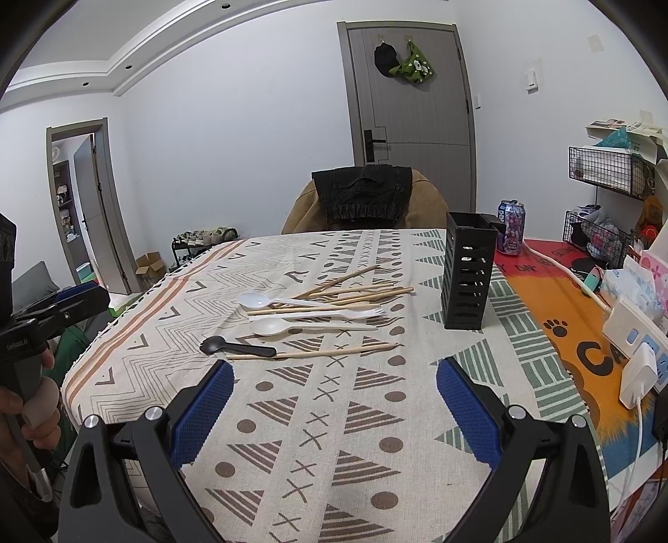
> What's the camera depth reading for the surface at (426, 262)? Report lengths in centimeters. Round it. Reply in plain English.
44 cm or so.
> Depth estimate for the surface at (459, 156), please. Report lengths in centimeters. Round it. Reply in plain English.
151 cm or so.
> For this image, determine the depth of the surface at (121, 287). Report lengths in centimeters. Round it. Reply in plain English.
Approximately 228 cm.
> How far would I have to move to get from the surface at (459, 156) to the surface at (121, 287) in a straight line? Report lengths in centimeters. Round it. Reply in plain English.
That's roughly 364 cm.
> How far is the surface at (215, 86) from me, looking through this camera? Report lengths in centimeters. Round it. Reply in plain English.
The surface at (215, 86) sits about 143 cm away.
